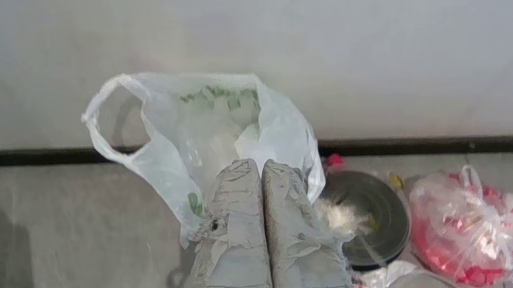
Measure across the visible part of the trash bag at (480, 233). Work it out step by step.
Actual span ≈ 18.0 cm
Edge pixels: (460, 173), (497, 281)
Apparent span = √((497 − 460)² + (281 − 173)²) = 114 px
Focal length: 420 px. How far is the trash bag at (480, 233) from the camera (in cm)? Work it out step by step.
Depth = focal length × actual span ÷ apparent span = 420 × 18.0 ÷ 114 = 66.3 cm
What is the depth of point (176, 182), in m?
0.568
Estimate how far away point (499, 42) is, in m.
0.562
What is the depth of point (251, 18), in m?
0.519
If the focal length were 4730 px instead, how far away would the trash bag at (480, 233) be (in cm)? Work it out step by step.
Depth = focal length × actual span ÷ apparent span = 4730 × 18.0 ÷ 114 = 746.8 cm
